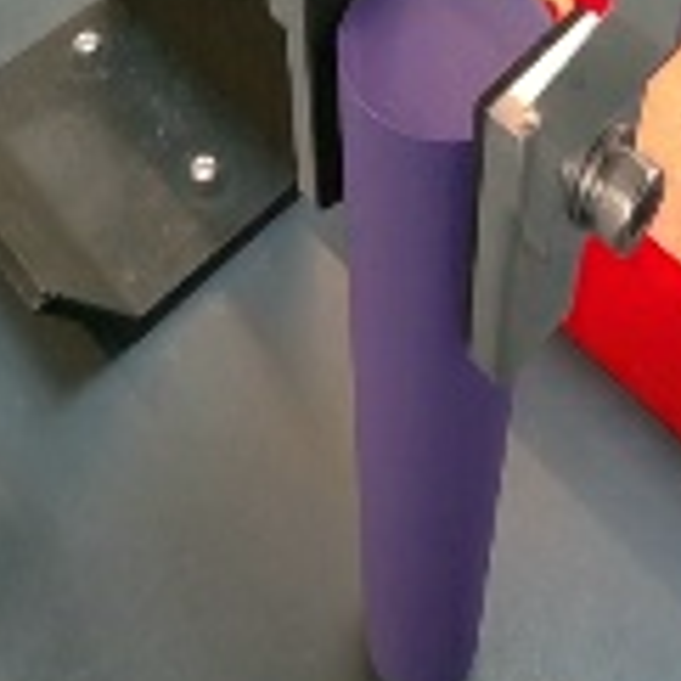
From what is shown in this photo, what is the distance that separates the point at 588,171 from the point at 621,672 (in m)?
0.153

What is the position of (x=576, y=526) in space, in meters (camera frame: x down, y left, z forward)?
(0.042, -0.071, 0.257)

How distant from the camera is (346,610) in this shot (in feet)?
0.810

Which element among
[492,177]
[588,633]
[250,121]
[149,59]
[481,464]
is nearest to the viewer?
[492,177]

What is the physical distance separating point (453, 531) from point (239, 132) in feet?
0.570

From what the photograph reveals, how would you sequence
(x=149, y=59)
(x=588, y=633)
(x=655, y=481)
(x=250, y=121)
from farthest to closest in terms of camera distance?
1. (x=149, y=59)
2. (x=250, y=121)
3. (x=655, y=481)
4. (x=588, y=633)

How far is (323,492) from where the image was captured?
26.6cm

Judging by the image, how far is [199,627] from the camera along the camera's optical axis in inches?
9.72

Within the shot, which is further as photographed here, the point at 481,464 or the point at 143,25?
the point at 143,25

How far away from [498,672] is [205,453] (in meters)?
0.102

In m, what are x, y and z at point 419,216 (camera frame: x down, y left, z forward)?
(-0.015, -0.013, 0.140)

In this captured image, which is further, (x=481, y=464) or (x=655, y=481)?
(x=655, y=481)

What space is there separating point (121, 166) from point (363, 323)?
187 millimetres

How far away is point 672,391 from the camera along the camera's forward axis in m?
0.263

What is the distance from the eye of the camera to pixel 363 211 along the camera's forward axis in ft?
0.484

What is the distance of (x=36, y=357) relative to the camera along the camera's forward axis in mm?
295

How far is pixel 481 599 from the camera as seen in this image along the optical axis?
0.745 feet

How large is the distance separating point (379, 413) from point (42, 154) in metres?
0.203

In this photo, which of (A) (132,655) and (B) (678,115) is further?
(B) (678,115)

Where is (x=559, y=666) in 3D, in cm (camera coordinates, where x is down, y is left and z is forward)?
(6.8, -6.1, 23.6)

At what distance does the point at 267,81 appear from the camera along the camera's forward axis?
308mm

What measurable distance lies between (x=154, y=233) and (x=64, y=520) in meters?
0.084

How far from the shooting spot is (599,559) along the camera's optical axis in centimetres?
25.1
